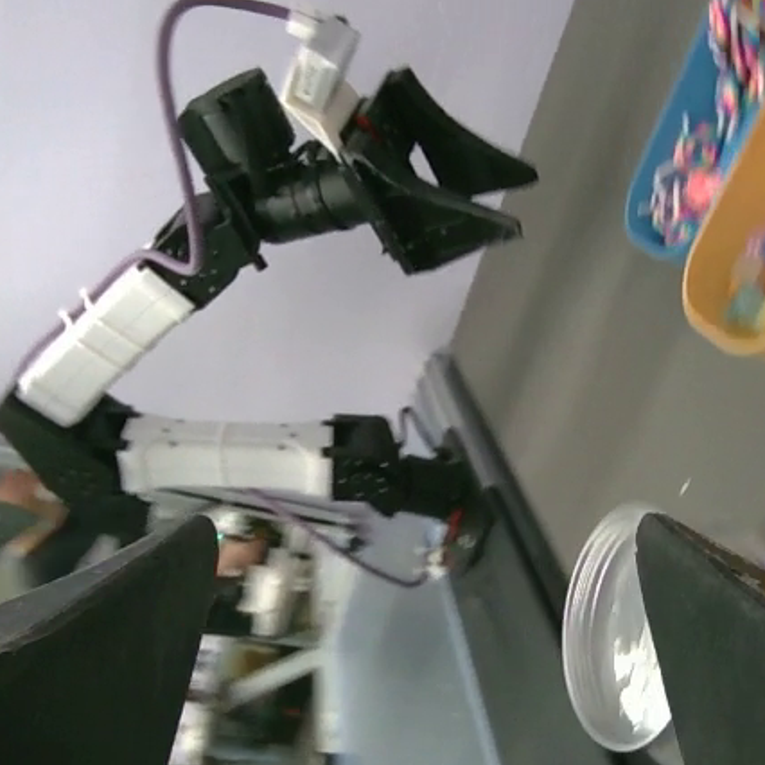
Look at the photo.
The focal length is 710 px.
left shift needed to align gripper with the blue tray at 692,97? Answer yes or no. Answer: no
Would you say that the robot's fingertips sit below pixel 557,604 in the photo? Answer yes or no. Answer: no
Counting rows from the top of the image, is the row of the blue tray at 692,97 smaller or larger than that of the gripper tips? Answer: smaller
